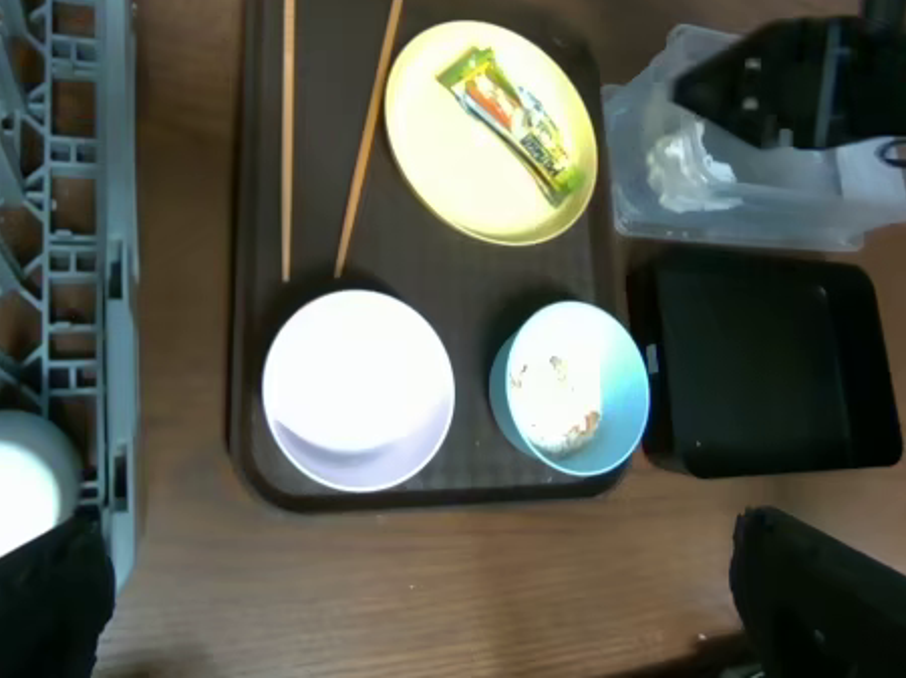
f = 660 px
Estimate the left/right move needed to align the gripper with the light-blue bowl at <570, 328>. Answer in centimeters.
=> 11.8 centimeters right
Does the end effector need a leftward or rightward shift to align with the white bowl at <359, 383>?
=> Left
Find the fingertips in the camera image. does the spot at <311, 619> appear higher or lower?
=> Lower
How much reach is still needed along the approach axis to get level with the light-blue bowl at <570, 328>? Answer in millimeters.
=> 364 millimeters
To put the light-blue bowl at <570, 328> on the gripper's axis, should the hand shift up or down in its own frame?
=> Down
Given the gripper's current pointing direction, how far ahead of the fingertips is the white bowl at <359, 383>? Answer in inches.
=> 11.7 inches
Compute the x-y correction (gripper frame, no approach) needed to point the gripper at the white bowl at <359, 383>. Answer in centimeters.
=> 3.4 centimeters left; 15.7 centimeters down
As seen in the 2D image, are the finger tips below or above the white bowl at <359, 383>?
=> Below
